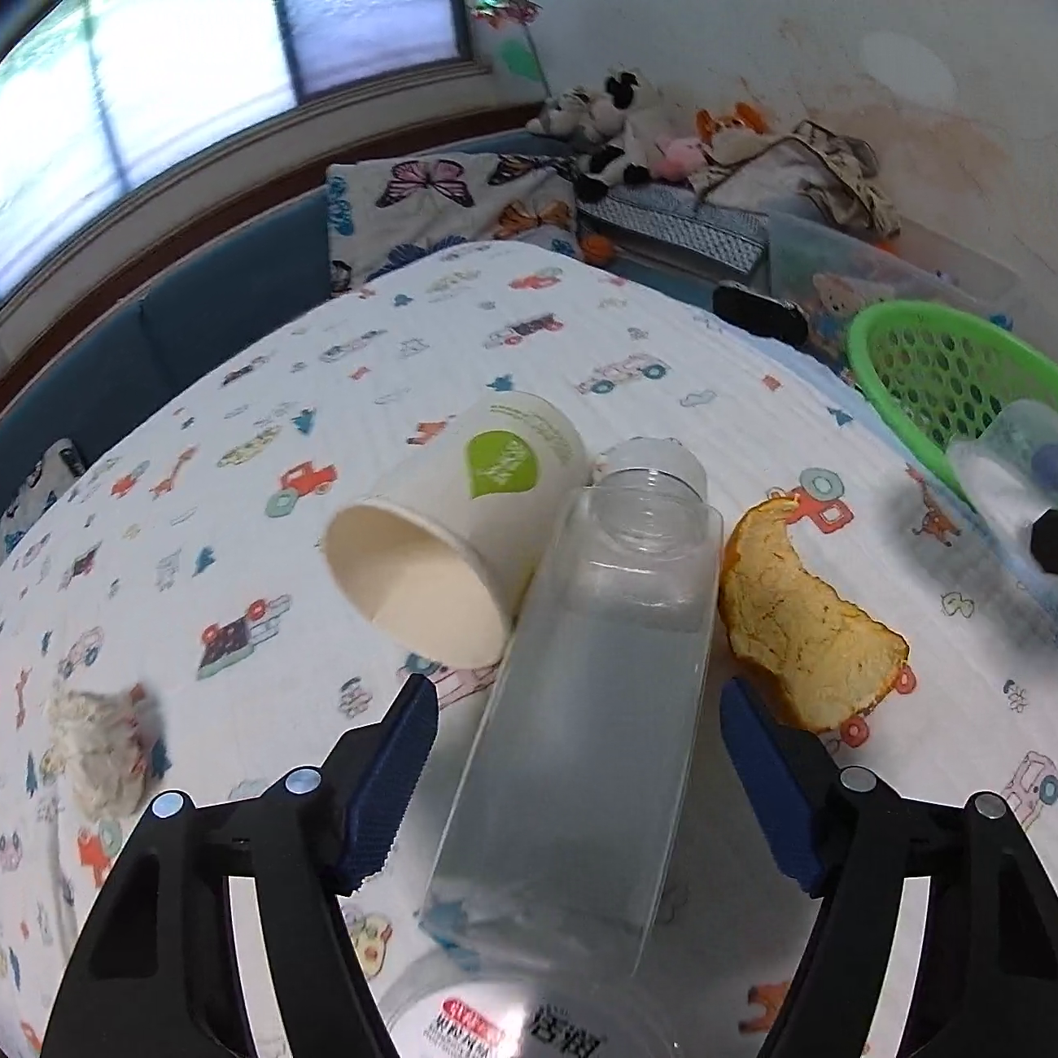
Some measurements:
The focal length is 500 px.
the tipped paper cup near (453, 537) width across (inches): 2.0
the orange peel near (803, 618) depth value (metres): 0.136
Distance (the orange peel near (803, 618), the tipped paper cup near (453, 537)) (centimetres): 10.1
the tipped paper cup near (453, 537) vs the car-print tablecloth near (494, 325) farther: car-print tablecloth
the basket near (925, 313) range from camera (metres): 0.302
